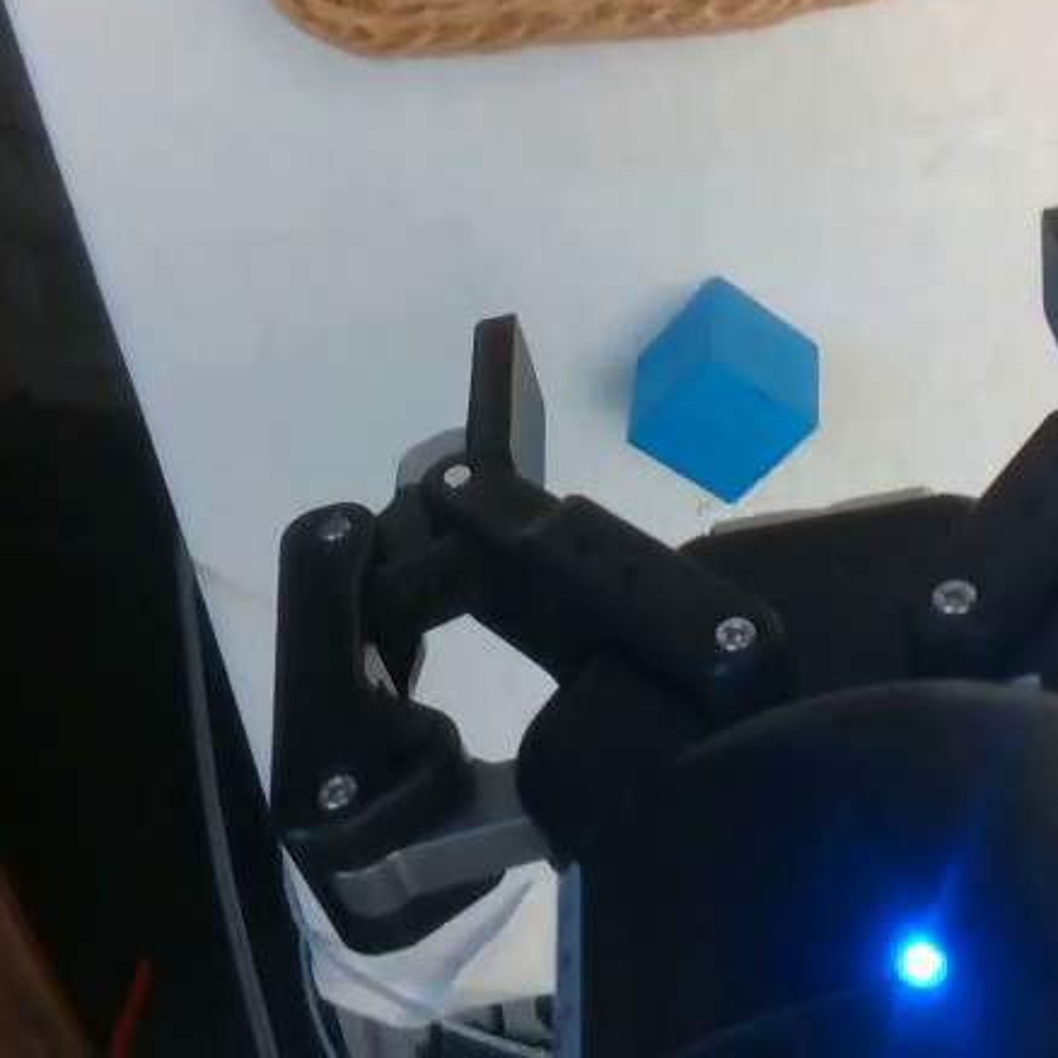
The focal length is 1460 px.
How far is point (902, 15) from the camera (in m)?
0.457
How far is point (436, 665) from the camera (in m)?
0.681
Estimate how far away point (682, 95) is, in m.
0.482
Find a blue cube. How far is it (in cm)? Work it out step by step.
Pixel: (725, 392)
Edge pixels: (674, 470), (779, 317)
Size in pixels = √((779 - 674)² + (470 - 317)²) = 186 px
Real size ≈ 6.8 cm
Depth = focal length · real size / size in pixels = 1460 · 6.8 / 186 = 53.4 cm
